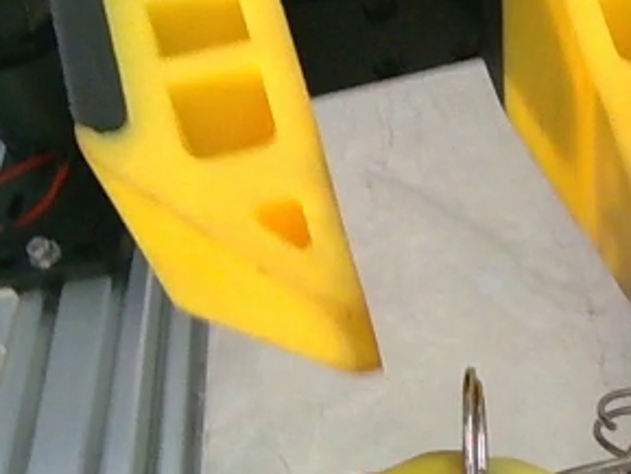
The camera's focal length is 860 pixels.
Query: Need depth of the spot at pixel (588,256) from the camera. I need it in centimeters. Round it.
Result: 33 cm
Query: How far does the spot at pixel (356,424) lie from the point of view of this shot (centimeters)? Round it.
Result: 32 cm
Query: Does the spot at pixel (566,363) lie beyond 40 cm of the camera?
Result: No
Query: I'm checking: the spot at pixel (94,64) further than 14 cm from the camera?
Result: No
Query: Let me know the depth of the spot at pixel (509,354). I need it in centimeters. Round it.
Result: 32 cm
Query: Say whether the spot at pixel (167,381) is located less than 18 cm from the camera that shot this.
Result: No
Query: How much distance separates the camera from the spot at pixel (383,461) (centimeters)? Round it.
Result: 30 cm
